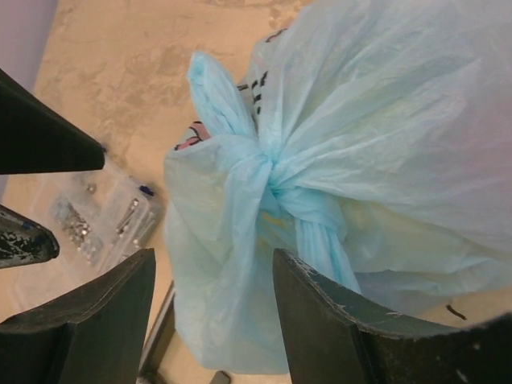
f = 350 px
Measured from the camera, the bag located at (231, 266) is 19 centimeters away.
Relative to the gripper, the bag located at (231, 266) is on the right.
